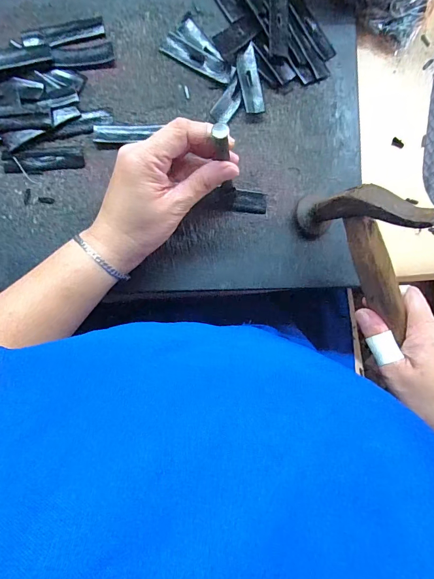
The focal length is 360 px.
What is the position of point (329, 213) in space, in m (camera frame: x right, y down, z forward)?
(0.096, -0.065, 0.308)

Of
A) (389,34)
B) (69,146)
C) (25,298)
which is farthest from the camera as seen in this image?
(389,34)

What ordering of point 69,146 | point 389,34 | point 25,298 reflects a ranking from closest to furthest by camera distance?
point 25,298, point 69,146, point 389,34

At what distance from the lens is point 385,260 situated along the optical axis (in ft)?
0.95

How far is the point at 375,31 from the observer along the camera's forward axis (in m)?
0.38

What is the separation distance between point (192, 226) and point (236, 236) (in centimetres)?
4.2

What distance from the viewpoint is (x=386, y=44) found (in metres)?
0.39

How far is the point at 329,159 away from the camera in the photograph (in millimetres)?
357

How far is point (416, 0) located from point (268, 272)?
1.050 ft

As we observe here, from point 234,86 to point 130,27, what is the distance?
0.11m

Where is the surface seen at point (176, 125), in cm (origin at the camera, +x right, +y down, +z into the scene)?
(-2.8, -11.4, 25.3)

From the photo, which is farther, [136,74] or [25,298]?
[136,74]

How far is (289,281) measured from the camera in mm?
346

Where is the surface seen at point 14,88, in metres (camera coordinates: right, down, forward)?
(-0.180, -0.179, 0.322)

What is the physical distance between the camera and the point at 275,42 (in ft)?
1.13

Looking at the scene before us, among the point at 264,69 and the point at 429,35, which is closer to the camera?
the point at 264,69

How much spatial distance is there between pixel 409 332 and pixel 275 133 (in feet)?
0.72

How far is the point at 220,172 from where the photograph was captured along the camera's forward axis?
27.7 centimetres

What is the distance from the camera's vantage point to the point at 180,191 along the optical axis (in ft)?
0.91

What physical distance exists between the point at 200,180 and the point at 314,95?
0.568ft

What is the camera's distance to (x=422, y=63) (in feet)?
1.30

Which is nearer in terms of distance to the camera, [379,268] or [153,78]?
[379,268]

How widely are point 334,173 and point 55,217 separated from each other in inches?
10.51
